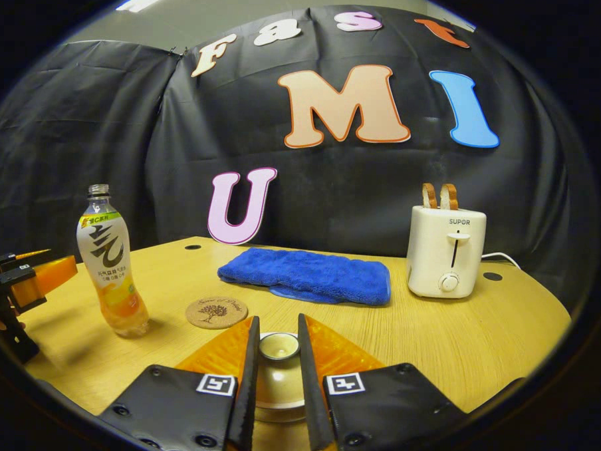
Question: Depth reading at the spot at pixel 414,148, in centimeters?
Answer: Around 51.9 cm

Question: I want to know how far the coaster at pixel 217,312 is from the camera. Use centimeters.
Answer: Around 29.3 cm

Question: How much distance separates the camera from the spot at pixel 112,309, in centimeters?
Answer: Around 16.2 cm

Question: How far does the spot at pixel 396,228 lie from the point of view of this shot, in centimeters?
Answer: Around 60.3 cm

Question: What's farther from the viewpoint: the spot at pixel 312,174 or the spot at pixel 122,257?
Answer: The spot at pixel 312,174

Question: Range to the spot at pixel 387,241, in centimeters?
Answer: Around 62.3 cm

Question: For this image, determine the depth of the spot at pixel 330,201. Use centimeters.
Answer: Around 67.3 cm

